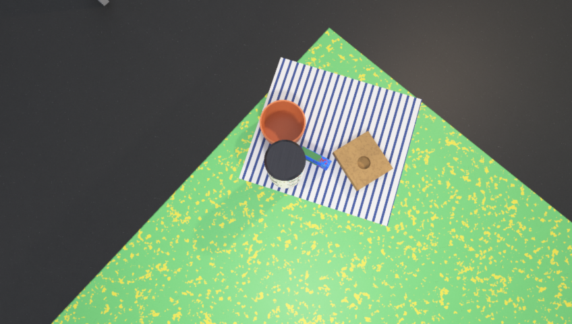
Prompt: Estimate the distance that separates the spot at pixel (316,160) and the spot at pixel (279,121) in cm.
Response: Approx. 11.4 cm

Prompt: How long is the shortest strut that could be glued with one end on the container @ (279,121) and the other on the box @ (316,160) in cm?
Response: Approx. 1.3 cm

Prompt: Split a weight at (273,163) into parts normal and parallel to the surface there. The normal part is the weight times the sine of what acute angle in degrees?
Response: Approx. 90 deg

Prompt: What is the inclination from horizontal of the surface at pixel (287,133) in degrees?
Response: Approx. 0 deg

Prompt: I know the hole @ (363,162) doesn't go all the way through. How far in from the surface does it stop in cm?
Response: Approx. 1.0 cm

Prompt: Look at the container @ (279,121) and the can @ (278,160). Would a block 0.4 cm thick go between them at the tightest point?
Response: Yes

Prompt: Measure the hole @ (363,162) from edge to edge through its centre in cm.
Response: Approx. 2.5 cm

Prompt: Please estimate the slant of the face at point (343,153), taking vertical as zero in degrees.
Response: Approx. 90 deg

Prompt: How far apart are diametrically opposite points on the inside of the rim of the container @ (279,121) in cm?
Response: Approx. 7.8 cm

